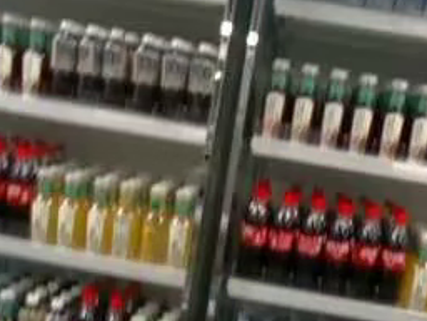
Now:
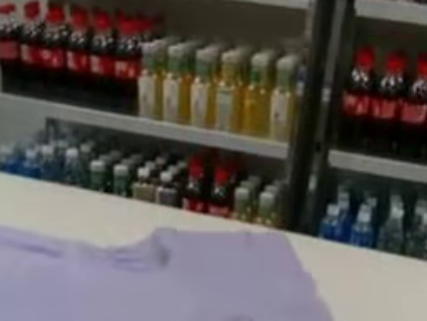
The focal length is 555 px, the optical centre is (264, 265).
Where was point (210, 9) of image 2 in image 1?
[112, 140]
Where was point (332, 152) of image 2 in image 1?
[231, 281]
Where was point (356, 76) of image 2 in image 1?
[253, 208]
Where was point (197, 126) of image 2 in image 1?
[93, 252]
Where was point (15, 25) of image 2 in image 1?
out of view
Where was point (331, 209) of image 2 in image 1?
out of view
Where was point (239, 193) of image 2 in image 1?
out of view
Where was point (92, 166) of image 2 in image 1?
out of view
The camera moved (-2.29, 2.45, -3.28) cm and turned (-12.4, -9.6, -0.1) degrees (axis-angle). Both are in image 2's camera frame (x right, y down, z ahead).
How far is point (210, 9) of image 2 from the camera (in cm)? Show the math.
In image 1: (112, 140)
Lens distortion: small
Without the rotation = (112, 140) rotated by (12.4, 9.6, 0.1) degrees = (202, 11)
Parallax in x = 202 - 210 = -8 px, too small to triangulate
Estimated depth ≈ 167.0 cm
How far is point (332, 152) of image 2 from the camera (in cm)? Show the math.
In image 1: (231, 281)
Lens distortion: small
Without the rotation = (231, 281) rotated by (12.4, 9.6, 0.1) degrees = (325, 159)
Parallax in x = 325 - 332 = -7 px, too small to triangulate
Estimated depth ≈ 138.0 cm
